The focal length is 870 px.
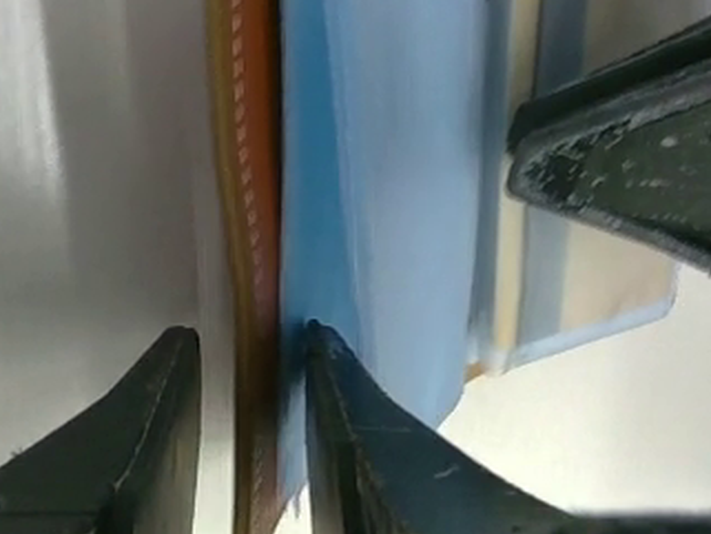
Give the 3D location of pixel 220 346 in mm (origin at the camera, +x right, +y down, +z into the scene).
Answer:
(-26, 15, 161)

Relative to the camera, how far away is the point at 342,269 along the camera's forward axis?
0.14 metres

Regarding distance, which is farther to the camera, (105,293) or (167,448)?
(105,293)

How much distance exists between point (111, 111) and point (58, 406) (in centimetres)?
5.1

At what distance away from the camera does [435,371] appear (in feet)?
0.58

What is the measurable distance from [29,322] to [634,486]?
202 mm

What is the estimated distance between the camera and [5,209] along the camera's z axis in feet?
0.42

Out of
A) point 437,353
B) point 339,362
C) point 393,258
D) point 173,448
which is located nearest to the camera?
point 173,448

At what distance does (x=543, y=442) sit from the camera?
0.778 feet

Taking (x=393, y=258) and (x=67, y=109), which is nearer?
(x=67, y=109)

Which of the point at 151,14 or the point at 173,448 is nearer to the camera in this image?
the point at 173,448

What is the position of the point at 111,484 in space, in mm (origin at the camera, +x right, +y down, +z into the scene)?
(-23, 20, 80)

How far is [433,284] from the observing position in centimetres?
16.8

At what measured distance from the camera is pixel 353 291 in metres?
0.15

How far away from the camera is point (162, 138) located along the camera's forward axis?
0.14 m

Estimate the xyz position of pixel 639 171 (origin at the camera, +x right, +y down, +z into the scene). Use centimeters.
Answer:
(5.0, -1.7, 16.0)

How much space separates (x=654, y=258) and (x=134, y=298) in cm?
13.0

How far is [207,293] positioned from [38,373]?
33mm

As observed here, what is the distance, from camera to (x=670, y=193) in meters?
0.16

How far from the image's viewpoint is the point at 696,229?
161mm

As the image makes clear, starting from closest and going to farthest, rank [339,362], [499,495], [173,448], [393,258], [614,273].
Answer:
1. [499,495]
2. [173,448]
3. [339,362]
4. [393,258]
5. [614,273]

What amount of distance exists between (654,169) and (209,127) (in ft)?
0.26
